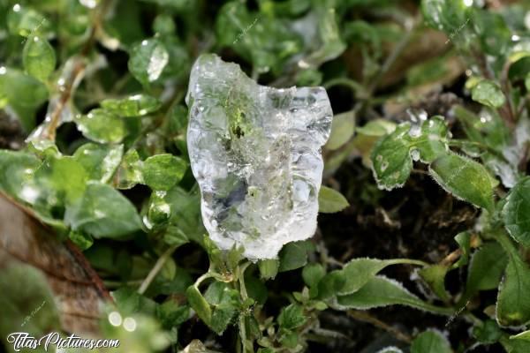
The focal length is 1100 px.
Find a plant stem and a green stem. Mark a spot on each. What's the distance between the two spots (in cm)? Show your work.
Plant stem: pixel (379, 325), depth ≈ 16.8 cm
Green stem: pixel (156, 269), depth ≈ 16.4 cm
Offset across the image ≈ 3.5 cm
Depth offset = 16.8 - 16.4 = 0.4 cm
Distance = sqrt(offset across the image^2 + depth offset^2) = sqrt(3.5^2 + 0.4^2) = 3.5 cm
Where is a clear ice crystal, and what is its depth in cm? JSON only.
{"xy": [255, 157], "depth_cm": 15.8}
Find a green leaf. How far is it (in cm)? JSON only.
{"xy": [384, 296], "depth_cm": 16.5}
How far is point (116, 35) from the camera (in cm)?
19.2
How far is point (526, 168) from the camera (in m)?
0.171
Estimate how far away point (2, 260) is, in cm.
14.9
